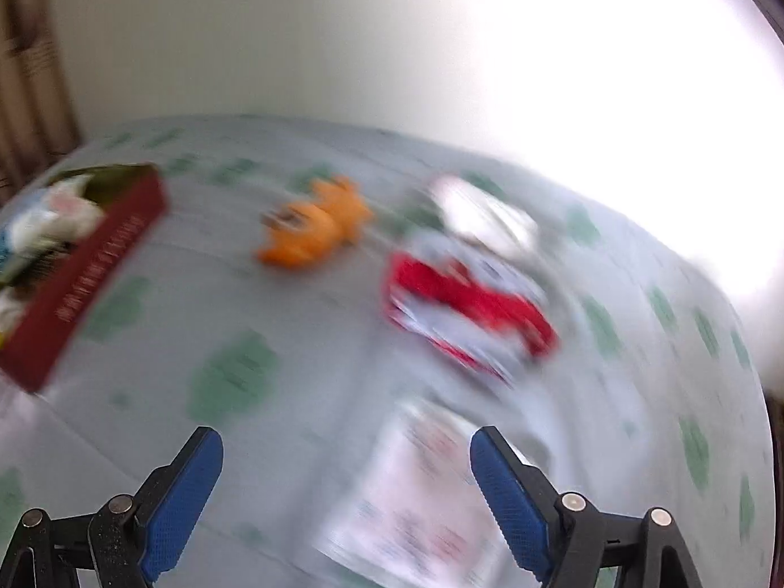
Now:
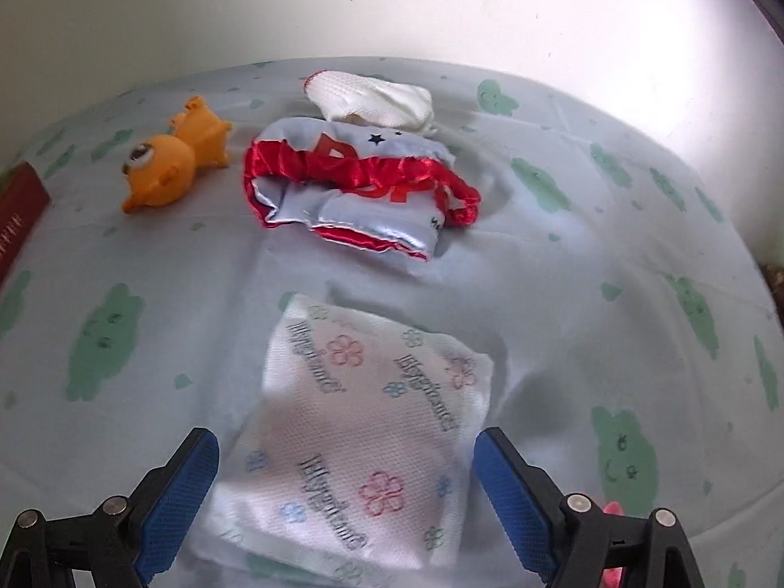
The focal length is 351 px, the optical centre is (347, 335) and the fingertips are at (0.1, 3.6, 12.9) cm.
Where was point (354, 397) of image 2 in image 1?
[443, 479]
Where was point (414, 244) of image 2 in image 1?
[503, 372]
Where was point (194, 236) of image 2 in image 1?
[327, 311]
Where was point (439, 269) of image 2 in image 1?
[515, 393]
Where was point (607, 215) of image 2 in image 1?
[647, 358]
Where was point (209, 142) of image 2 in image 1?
[349, 221]
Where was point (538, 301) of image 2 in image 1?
[577, 429]
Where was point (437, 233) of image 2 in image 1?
[519, 364]
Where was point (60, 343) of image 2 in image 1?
[184, 365]
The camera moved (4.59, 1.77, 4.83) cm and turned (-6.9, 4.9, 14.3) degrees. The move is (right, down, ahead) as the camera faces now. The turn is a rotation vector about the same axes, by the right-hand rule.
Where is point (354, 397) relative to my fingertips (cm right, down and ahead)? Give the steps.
Match in image 1: (443, 479)
Lens distortion: too large to triangulate
Estimated depth ≈ 11.9 cm
Right of the camera = (x - centre x) * depth / focal length = (354 - 347) * 11.9 / 351 = 0.2 cm
Down from the camera = (y - centre y) * depth / focal length = (397 - 335) * 11.9 / 351 = 2.1 cm
Offset = (right, down, depth) - fingertips = (0.2, 2.1, 11.9) - (0.1, 3.6, 12.9) = (0.1, -1.5, -1.0) cm
Is that point where the fingertips would close? maybe
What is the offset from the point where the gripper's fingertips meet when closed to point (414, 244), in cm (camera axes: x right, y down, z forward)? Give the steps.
Match in image 1: (503, 372)
Lens distortion: too large to triangulate
Estimated depth ≈ 15.5 cm
Right of the camera ≈ 3.1 cm
Down from the camera ≈ -4.2 cm
Offset = (right, down, depth) - fingertips = (3.1, -4.2, 15.5) - (0.1, 3.6, 12.9) = (3.0, -7.8, 2.6) cm
Is that point where the fingertips would close? no
